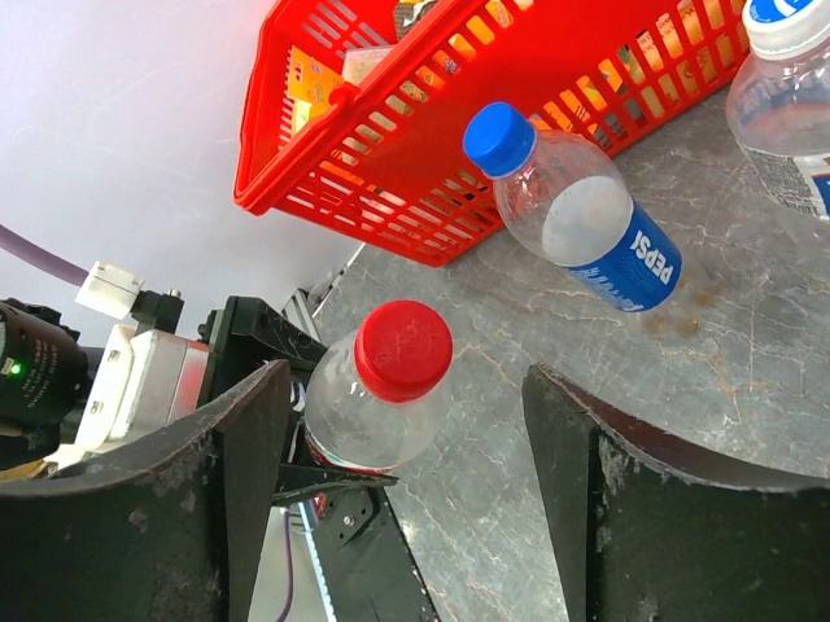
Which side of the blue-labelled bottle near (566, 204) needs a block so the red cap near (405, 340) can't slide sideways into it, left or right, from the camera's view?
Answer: left
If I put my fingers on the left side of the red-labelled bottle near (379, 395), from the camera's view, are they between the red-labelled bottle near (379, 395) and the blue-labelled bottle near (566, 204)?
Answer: no
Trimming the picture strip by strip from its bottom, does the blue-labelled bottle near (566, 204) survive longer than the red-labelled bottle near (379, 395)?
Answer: yes
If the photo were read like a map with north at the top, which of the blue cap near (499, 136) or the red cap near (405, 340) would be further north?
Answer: the blue cap
